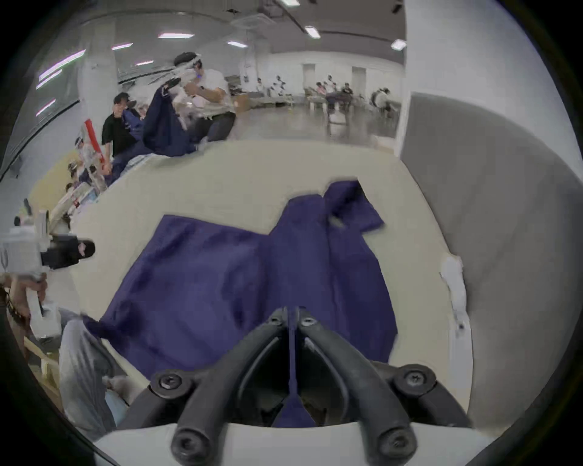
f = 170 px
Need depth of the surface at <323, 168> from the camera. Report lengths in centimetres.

around 63.0 cm

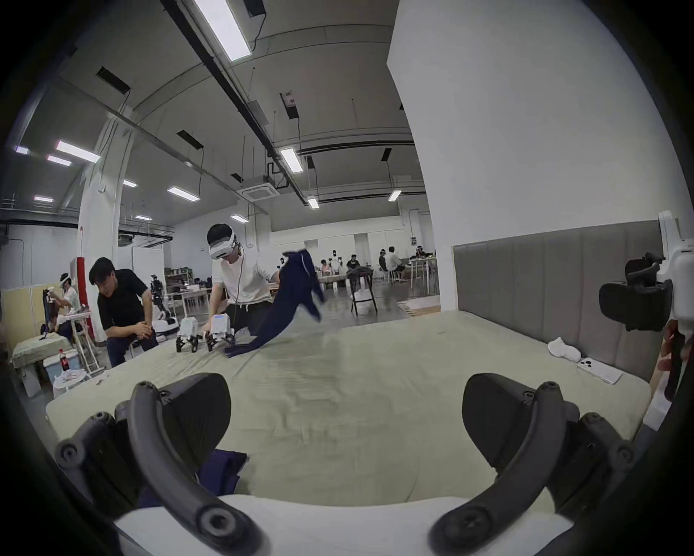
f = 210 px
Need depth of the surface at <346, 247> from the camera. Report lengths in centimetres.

around 851.7 cm

